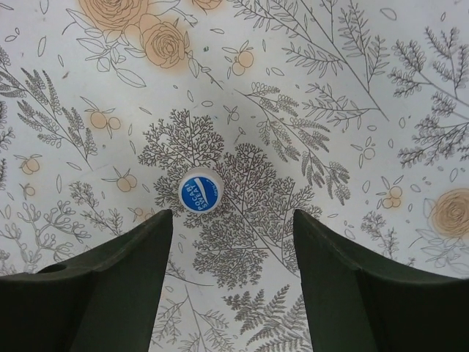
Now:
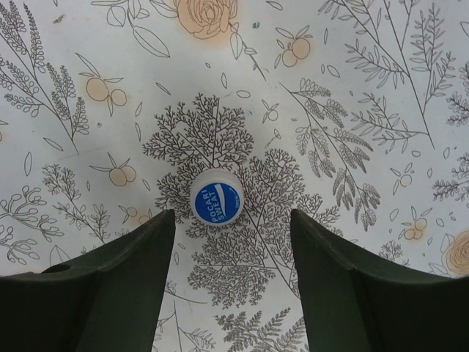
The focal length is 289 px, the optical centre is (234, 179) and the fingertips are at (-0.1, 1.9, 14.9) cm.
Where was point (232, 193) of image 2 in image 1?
[209, 183]
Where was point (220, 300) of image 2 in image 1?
[224, 282]
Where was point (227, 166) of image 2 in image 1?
[206, 164]
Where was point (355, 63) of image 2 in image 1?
[294, 61]
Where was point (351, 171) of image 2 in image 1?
[314, 152]
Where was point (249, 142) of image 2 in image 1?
[220, 141]
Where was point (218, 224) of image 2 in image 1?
[204, 212]
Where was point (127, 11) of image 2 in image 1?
[110, 59]
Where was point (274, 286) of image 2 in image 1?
[269, 265]
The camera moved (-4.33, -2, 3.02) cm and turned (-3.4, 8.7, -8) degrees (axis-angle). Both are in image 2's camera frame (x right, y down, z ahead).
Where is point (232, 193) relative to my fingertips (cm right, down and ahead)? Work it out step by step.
Same point in image 1: (209, 183)
Lens distortion: small
Without the rotation = (209, 183) rotated by (3.4, -8.7, 8) degrees = (165, 159)
Disparity in x = 165 - 232 = -67 px
Pixels from centre = 165 - 234 = -69 px
Depth = (focal length · move right - pixels from centre · move ahead) / disparity = (289 · (-4.33) - (-69) · 3.02) / (-67) = (-1251.37 - (-208.38)) / (-67) = -1042.99 / (-67) = 15.6 cm
Right of the camera = (x - centre x) · depth / focal length = (232 - 234) · 15.6 / 289 = -0.1 cm
Down from the camera = (y - centre y) · depth / focal length = (193 - 179) · 15.6 / 289 = 0.8 cm
Offset = (right, down, depth) - fingertips = (-0.1, 0.8, 15.6) - (-0.1, 1.9, 14.9) = (0.0, -1.1, 0.7) cm
Is that point where the fingertips would close? maybe
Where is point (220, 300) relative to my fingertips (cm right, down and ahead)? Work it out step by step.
Same point in image 1: (224, 282)
Lens distortion: small
Without the rotation = (224, 282) rotated by (3.4, -8.7, 8) degrees = (167, 260)
Disparity in x = 167 - 220 = -53 px
Pixels from centre = 167 - 234 = -67 px
Depth = (focal length · move right - pixels from centre · move ahead) / disparity = (289 · (-4.33) - (-67) · 3.02) / (-53) = (-1251.37 - (-202.34)) / (-53) = -1049.03 / (-53) = 19.8 cm
Right of the camera = (x - centre x) · depth / focal length = (220 - 234) · 19.8 / 289 = -1.0 cm
Down from the camera = (y - centre y) · depth / focal length = (300 - 179) · 19.8 / 289 = 8.3 cm
Offset = (right, down, depth) - fingertips = (-1.0, 8.3, 19.8) - (-0.1, 1.9, 14.9) = (-0.9, 6.4, 4.9) cm
Is that point where the fingertips would close? no
